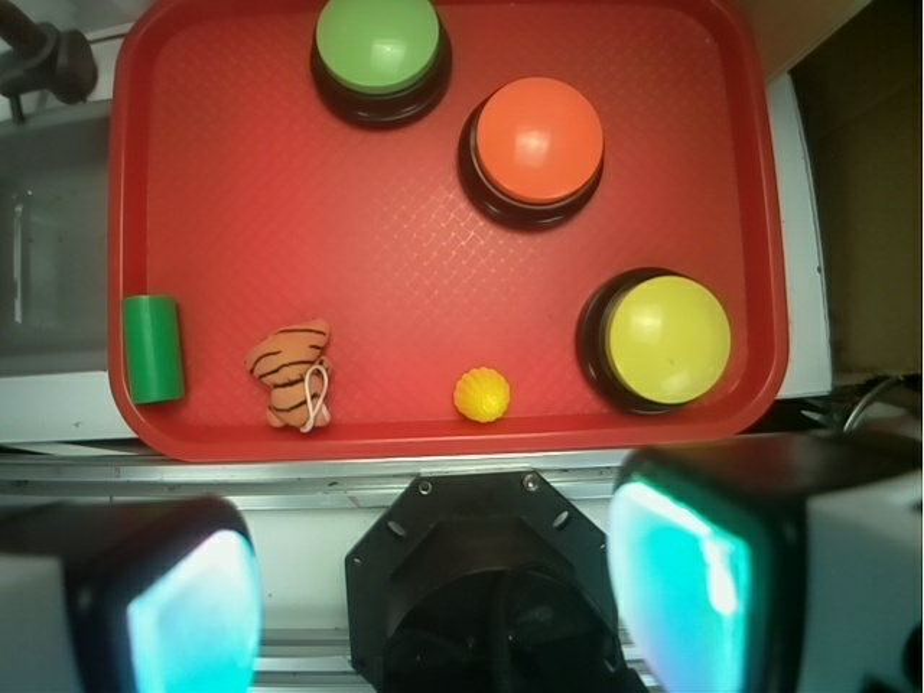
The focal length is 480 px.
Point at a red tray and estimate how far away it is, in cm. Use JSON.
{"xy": [217, 173], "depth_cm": 29.6}
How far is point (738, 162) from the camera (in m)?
0.300
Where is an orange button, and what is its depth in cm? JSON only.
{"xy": [539, 142], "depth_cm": 26.3}
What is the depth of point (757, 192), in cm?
29.0
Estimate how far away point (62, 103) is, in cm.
29.5
